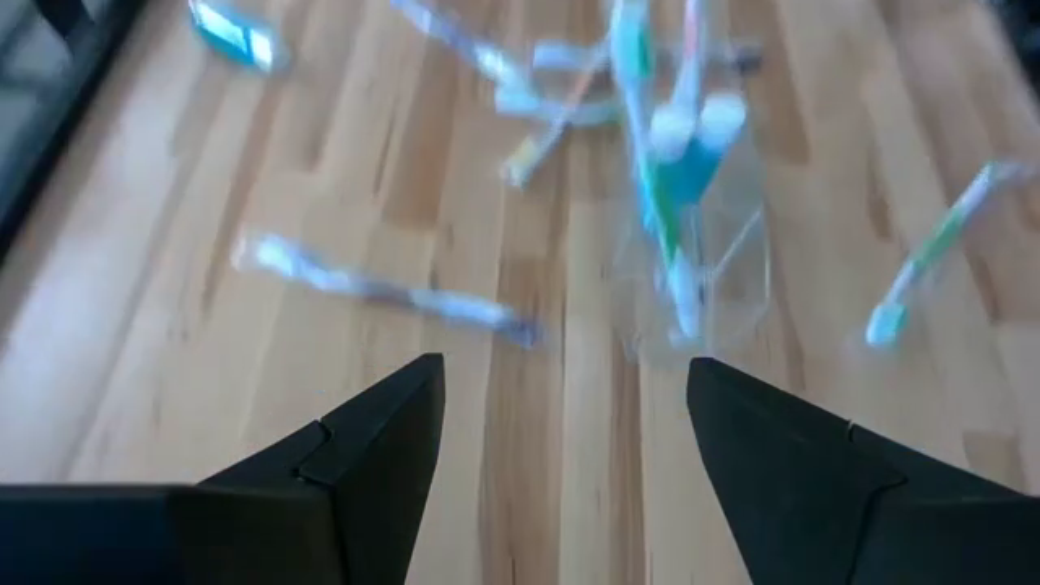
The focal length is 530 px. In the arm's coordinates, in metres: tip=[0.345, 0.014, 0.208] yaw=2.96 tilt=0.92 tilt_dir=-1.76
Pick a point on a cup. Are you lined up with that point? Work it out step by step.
Cup: pixel (691, 244)
Going straight down, the gripper lands at: (540, 535)
Offset right in the image ≈ 0.102 m
Offset up in the image ≈ 0.175 m
Image right, in the arm's axes = (cos(yaw), sin(yaw)) = (cos(2.96), sin(2.96)) = (-0.984, 0.181)
Image up, in the arm's axes = (-sin(yaw), cos(yaw)) = (-0.181, -0.984)
Move = offset right × image right + offset up × image up = 0.102 × (-0.984, 0.181) + 0.175 × (-0.181, -0.984) = (-0.132, -0.154) m
New position = tip + move = (0.345, 0.014) + (-0.132, -0.154) = (0.213, -0.140) m
Distance to move = √((-0.132)² + (-0.154)²) = 0.203 m
Lined up (within 0.02 m)? 0.203 ≥ 0.02, so no
